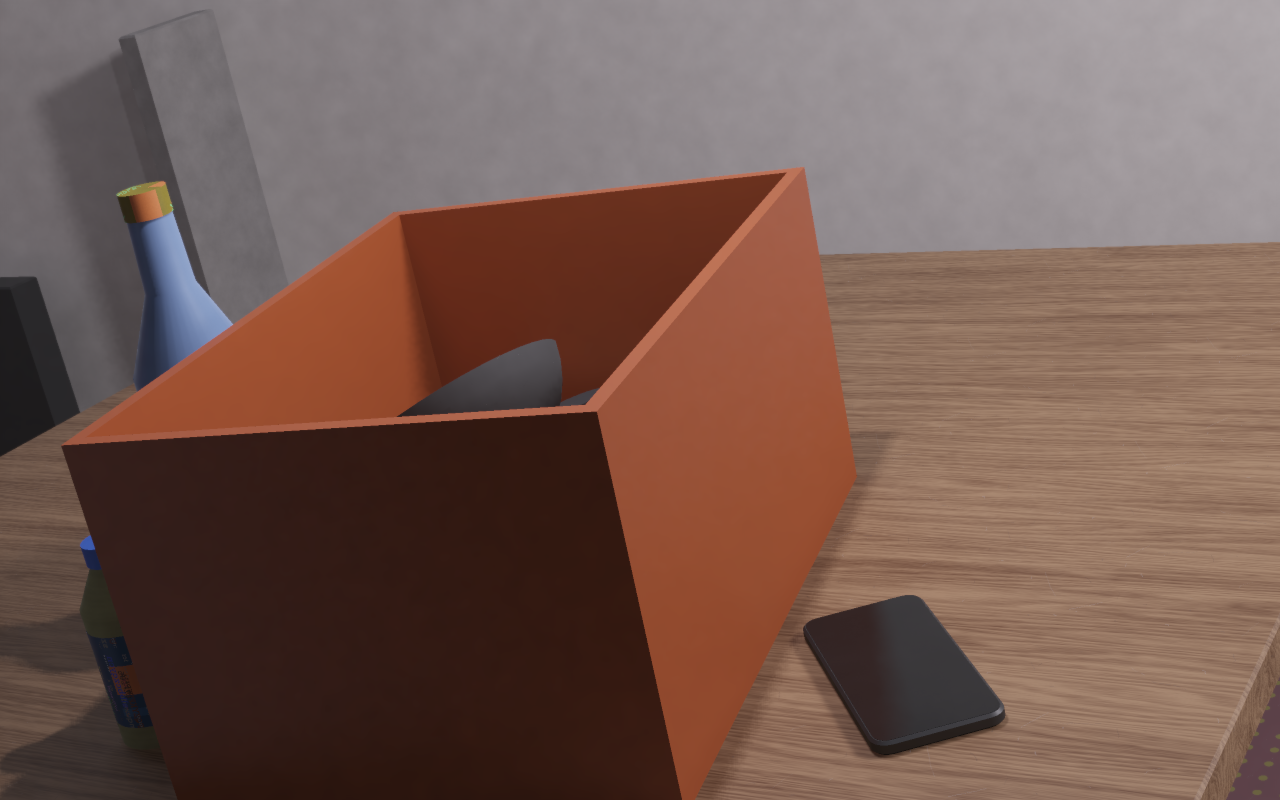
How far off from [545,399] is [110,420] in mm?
239

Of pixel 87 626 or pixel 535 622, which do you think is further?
pixel 87 626

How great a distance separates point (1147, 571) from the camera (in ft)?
3.51

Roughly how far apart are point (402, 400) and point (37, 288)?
2764 mm

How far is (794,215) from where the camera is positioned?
46.10 inches

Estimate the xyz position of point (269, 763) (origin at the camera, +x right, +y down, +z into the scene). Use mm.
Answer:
(-199, 195, 1002)

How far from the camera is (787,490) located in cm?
112.1

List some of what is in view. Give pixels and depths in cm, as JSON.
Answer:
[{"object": "phone", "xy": [902, 675], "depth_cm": 99.8}]

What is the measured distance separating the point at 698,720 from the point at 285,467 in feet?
0.80

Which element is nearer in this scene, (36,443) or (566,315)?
(566,315)

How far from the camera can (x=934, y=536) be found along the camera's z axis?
3.822ft

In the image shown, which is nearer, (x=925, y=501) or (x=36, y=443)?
(x=925, y=501)

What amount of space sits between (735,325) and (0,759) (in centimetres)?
52.0

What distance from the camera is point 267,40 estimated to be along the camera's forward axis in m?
3.59

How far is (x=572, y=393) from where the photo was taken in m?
1.31

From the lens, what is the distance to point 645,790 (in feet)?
3.05

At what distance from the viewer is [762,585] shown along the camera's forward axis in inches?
41.91

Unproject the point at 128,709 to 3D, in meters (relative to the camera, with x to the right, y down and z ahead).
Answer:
(-0.301, 0.182, 1.098)
